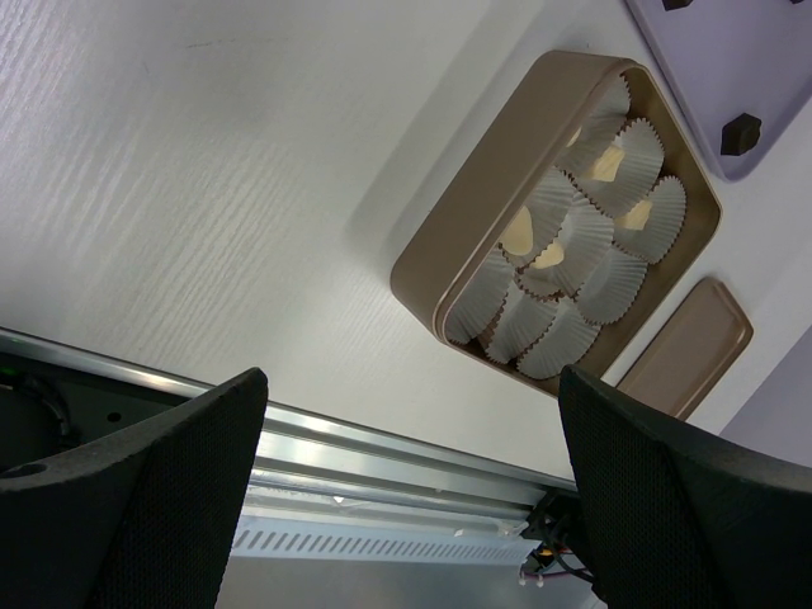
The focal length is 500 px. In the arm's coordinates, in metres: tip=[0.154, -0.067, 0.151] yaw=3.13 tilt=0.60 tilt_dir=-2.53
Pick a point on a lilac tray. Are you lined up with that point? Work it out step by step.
Lilac tray: at (733, 57)
Where the gripper would land if lowered straight down: (272, 215)
Gap right in the picture ≈ 0.356 m
Gap up in the picture ≈ 0.059 m
Picture right, in the arm's axes = (cos(yaw), sin(yaw)) = (cos(3.13), sin(3.13)) = (-1.000, 0.012)
Picture up, in the arm's axes = (-sin(yaw), cos(yaw)) = (-0.012, -1.000)
Move = gap right × picture right + gap up × picture up = 0.356 × (-1.000, 0.012) + 0.059 × (-0.012, -1.000) = (-0.357, -0.055) m
Goal = tip + move = (0.154, -0.067) + (-0.357, -0.055) = (-0.203, -0.122) m
Distance to move = √((-0.357)² + (-0.055)²) = 0.361 m
Lined up (within 0.02 m)? 0.361 ≥ 0.02, so no
